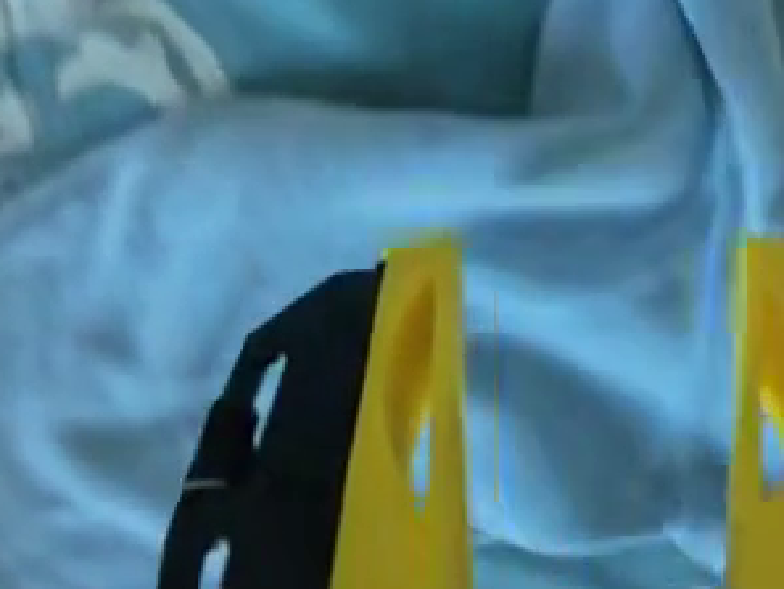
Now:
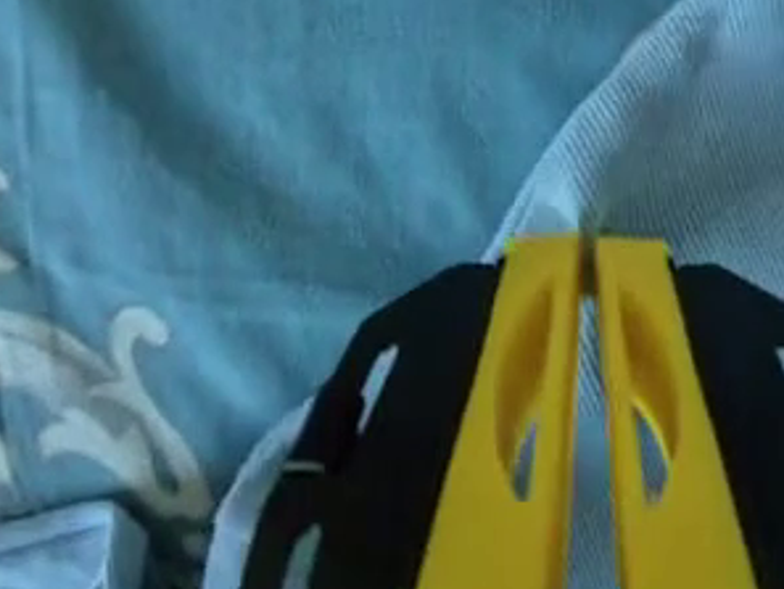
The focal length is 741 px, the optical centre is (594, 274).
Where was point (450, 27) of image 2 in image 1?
out of view
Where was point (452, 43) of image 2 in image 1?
out of view
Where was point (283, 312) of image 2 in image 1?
out of view
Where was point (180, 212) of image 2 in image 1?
out of view
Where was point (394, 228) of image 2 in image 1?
out of view
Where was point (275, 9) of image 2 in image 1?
out of view
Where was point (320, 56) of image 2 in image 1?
out of view
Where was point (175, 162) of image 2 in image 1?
out of view
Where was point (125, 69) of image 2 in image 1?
out of view
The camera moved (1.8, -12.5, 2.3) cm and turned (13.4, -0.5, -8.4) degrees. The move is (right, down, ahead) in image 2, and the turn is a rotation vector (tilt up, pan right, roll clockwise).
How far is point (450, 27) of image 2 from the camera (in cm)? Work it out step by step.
Same point in image 1: out of view, so can't triangulate
Depth by eye ≈ 27.1 cm
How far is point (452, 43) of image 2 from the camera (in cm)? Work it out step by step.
Same point in image 1: out of view, so can't triangulate
Depth by eye ≈ 27.2 cm
